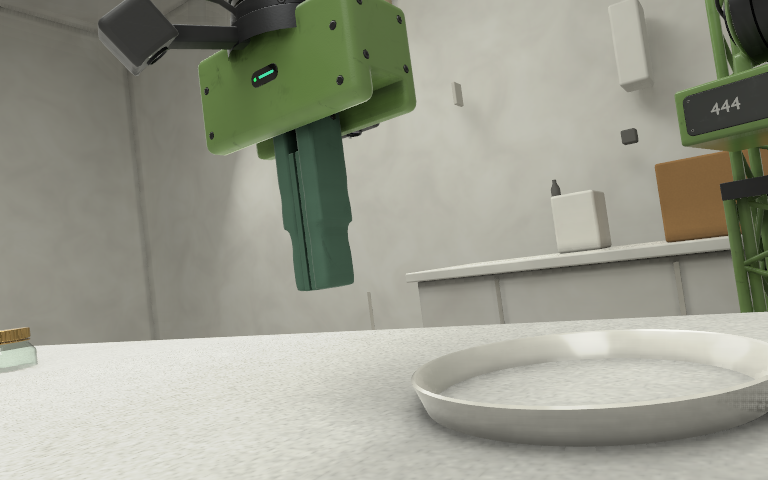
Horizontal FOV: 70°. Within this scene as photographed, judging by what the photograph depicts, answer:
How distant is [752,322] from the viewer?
41.7 cm

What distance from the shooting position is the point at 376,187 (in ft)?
10.950

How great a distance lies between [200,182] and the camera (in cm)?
430.5

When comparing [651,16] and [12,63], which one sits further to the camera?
[12,63]

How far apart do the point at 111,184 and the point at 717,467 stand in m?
5.055

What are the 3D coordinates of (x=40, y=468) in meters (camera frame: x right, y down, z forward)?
(-0.171, 0.114, 0.271)

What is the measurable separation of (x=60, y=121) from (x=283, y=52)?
4.852m

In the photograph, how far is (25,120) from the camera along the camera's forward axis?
4.107 m

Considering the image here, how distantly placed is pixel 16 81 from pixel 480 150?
3.550 m

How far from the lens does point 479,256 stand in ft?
9.719

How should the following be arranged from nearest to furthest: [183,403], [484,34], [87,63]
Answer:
[183,403], [484,34], [87,63]

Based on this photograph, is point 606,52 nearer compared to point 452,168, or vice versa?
point 606,52

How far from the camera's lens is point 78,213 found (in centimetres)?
433.6

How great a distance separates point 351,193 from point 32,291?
2.524 meters

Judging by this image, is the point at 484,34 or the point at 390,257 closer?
the point at 484,34

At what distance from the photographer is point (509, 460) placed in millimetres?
204

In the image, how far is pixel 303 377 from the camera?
426 millimetres

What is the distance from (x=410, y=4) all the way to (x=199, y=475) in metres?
3.282

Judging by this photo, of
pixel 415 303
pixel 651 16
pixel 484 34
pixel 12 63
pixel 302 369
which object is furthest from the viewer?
pixel 12 63

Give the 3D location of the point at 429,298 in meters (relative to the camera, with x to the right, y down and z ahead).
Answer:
(0.169, 0.217, 2.023)

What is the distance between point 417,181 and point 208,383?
9.108 ft

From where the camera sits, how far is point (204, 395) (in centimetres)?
40.4

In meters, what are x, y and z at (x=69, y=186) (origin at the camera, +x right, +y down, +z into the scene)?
(-2.487, -0.423, 4.307)
